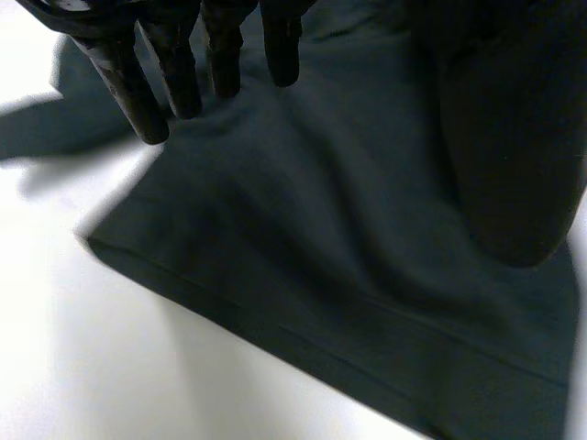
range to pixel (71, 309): 24.7 centimeters.
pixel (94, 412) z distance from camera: 21.9 centimeters.
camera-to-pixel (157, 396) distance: 22.4 centimeters.
